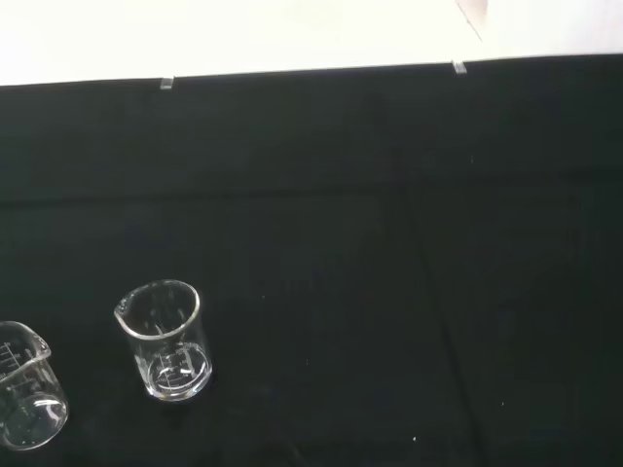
Of the spot at (256, 71) and the spot at (362, 233), the lower depth value goes to the spot at (362, 233).
When the spot at (254, 276) and the spot at (321, 49) are compared by camera distance, the farther is the spot at (321, 49).
For the spot at (350, 448) versus the spot at (515, 22), the deeper object is the spot at (515, 22).
